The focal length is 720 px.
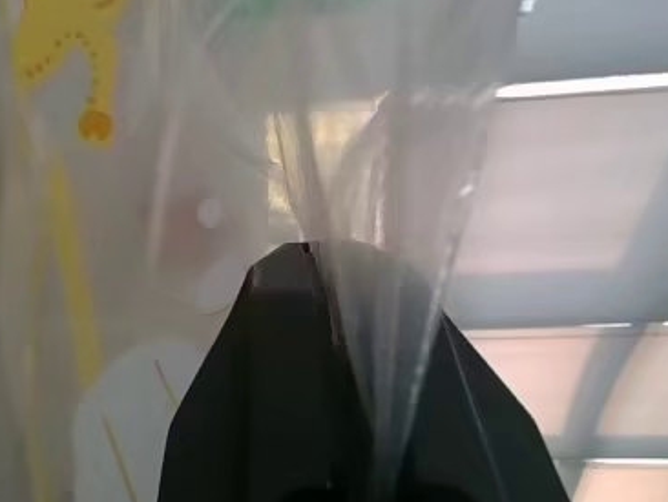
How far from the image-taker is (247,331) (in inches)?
2.84

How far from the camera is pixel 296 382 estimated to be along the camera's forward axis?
0.068 m

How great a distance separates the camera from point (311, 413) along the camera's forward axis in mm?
66

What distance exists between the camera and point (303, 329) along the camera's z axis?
7.2cm

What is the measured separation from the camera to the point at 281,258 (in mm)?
79

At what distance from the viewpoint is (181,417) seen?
2.64 inches
